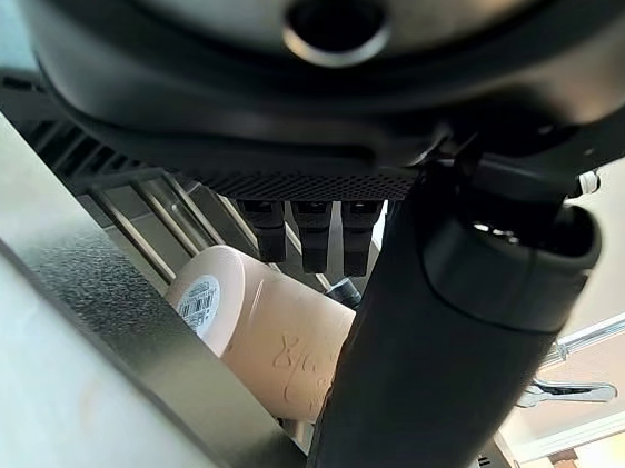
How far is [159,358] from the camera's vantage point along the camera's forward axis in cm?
9.4

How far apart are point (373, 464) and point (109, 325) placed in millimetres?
74

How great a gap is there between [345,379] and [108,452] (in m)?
0.054

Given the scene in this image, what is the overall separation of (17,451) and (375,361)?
0.070m

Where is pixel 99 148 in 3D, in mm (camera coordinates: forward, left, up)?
(186, 109, 43)

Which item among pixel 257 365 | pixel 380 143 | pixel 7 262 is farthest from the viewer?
pixel 257 365

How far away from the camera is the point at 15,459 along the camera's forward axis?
6.2 cm

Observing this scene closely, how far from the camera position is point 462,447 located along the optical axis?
68mm

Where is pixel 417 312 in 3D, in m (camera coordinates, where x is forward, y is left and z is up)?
(0.061, -0.020, -0.015)

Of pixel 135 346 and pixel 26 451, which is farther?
pixel 135 346

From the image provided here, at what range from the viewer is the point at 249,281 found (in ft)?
0.477

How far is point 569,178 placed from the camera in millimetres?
53

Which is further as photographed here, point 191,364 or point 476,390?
point 191,364

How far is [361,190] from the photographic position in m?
0.082

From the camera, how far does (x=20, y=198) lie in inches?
3.42

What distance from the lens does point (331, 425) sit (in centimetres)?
8.0

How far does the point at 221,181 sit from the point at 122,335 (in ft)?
0.158
